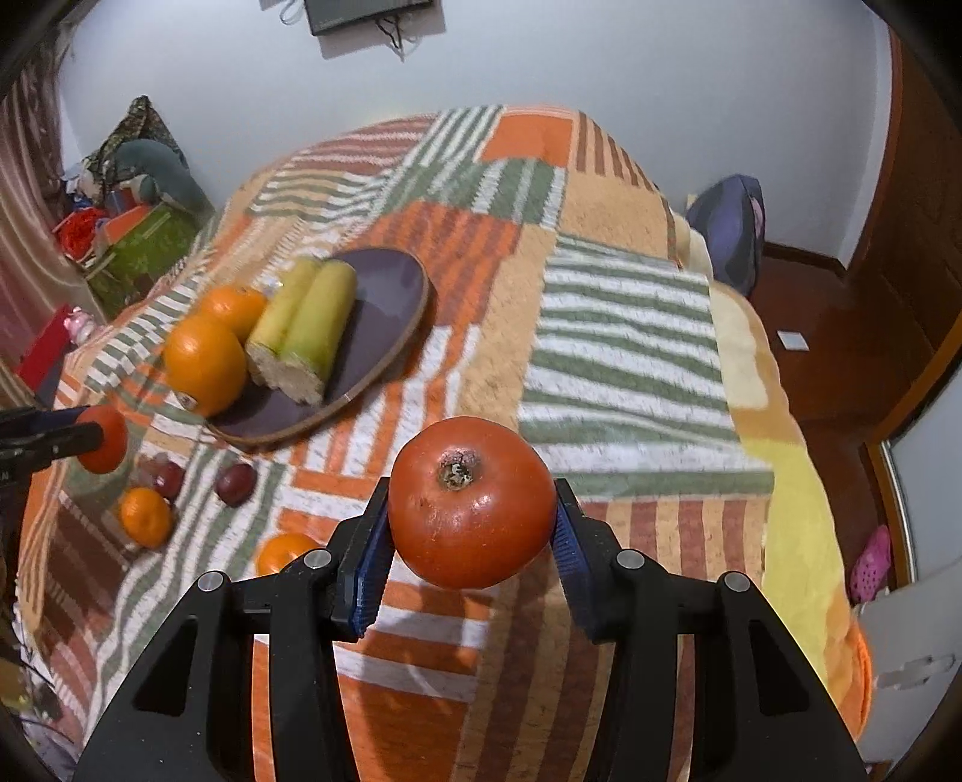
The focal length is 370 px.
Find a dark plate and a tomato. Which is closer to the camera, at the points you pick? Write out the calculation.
Dark plate: pixel (392, 278), depth ≈ 26.0 cm
Tomato: pixel (472, 500), depth ≈ 8.6 cm
Comparison: 8.6 < 26.0
Closer: tomato
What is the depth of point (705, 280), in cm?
23.0
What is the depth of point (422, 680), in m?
0.113
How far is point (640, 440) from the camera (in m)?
0.158
